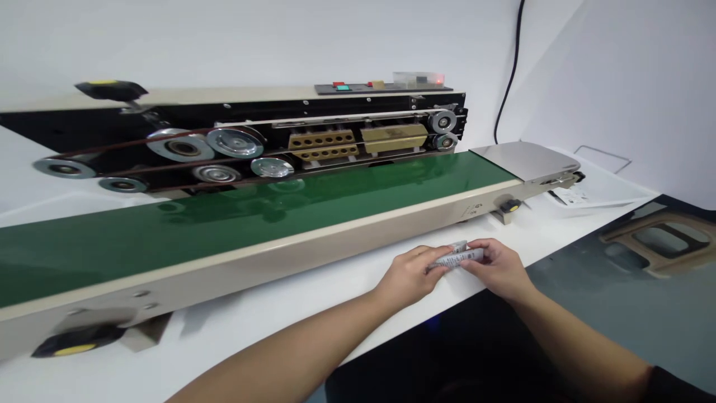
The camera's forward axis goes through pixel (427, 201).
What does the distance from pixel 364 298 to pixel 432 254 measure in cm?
11.2

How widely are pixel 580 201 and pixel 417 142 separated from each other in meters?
0.429

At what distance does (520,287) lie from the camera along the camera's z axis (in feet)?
0.771

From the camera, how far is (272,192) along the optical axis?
0.968 ft

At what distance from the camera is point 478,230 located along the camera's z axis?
370 millimetres

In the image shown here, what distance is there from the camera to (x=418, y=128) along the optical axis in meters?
0.304

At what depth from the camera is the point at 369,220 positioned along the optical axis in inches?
8.27

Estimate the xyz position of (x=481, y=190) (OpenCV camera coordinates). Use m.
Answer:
(0.079, -0.021, 0.262)

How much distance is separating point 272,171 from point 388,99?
0.231m

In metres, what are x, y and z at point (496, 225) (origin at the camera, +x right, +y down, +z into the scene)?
(0.150, 0.068, 0.387)

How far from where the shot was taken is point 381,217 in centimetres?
21.6

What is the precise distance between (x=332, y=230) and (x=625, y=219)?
218.9cm

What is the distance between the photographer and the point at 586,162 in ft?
1.777

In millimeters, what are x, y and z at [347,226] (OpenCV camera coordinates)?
(-90, 36, 201)

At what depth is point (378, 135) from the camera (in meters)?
0.286

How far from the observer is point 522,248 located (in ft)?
1.129
